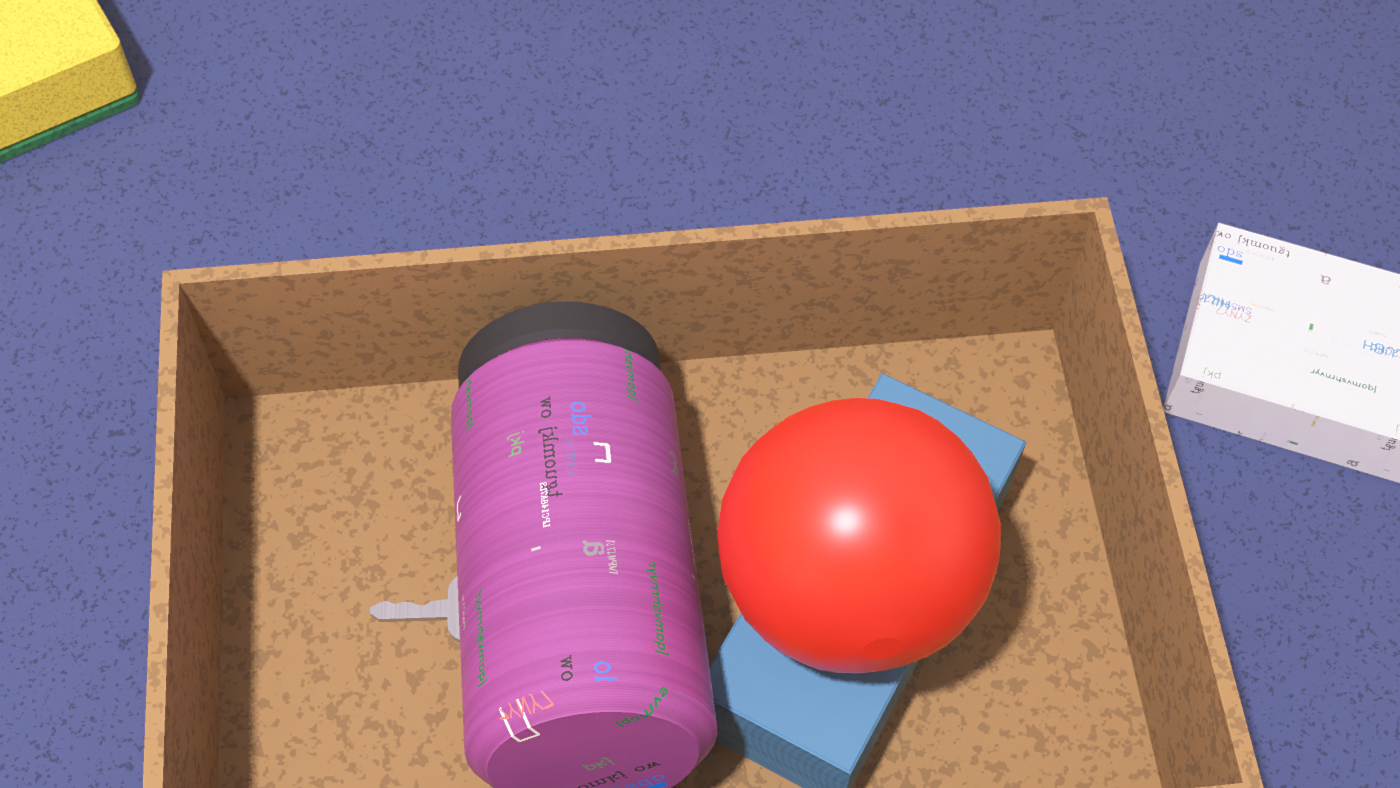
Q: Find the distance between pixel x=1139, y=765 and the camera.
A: 58.5 centimetres
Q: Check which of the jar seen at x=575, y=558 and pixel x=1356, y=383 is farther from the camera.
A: pixel x=1356, y=383
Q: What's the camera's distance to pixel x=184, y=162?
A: 69.5 centimetres
